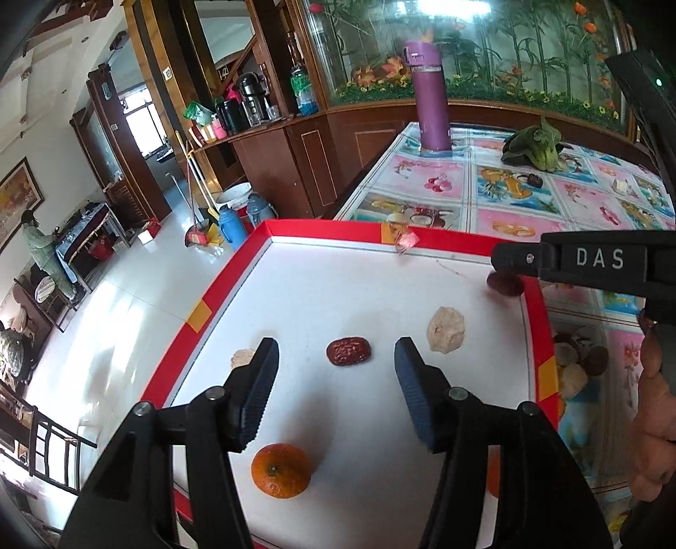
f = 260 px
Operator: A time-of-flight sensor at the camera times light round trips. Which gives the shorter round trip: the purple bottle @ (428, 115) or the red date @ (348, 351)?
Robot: the red date
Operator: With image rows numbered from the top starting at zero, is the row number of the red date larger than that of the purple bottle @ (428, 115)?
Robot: yes
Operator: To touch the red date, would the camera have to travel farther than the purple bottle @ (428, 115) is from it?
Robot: no
